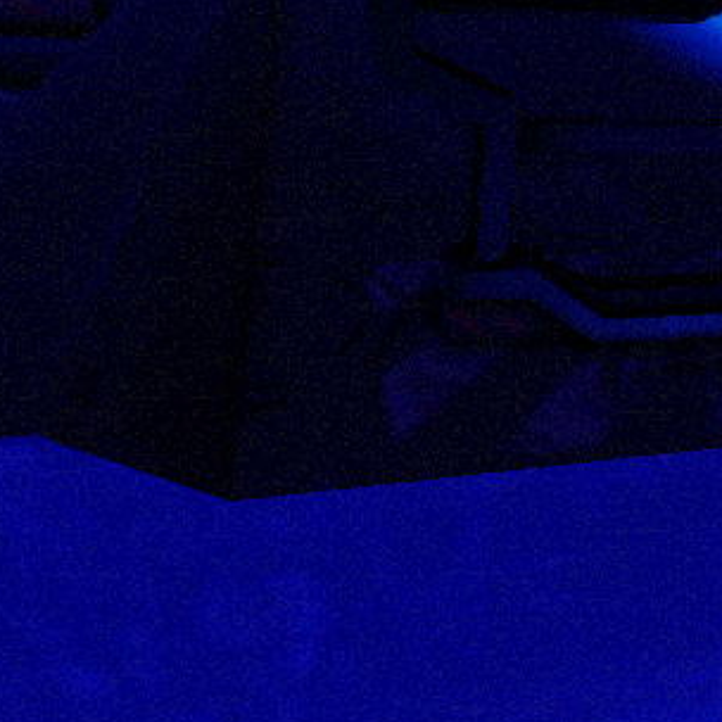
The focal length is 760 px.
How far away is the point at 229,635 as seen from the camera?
109cm

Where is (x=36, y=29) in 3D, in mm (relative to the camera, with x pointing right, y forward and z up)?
(-1889, 4866, 2020)

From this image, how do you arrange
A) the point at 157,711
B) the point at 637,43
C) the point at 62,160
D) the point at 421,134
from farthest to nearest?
the point at 637,43 → the point at 421,134 → the point at 62,160 → the point at 157,711

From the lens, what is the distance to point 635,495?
1.01 metres

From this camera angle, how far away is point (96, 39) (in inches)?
87.3

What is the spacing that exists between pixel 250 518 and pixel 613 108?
1.81 metres

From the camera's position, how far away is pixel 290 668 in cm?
115

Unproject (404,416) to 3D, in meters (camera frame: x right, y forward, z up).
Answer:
(0.07, 1.06, -0.07)

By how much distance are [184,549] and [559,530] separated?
476 millimetres

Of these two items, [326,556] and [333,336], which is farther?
[333,336]

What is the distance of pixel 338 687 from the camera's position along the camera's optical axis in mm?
1187

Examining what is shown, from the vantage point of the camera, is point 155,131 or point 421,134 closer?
point 155,131

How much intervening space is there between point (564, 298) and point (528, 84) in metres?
1.54

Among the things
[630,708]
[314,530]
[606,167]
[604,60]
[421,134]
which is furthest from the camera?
[604,60]

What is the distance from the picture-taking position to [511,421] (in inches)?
40.9

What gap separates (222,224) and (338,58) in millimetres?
1384

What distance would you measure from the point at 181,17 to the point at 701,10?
1971 mm

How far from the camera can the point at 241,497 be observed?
37.6 inches

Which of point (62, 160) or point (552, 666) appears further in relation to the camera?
point (62, 160)

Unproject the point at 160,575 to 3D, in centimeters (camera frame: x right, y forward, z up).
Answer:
(-23, 101, -25)

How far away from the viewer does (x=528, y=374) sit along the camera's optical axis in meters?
1.12

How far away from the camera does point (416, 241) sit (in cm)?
148

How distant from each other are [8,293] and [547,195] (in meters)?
1.07
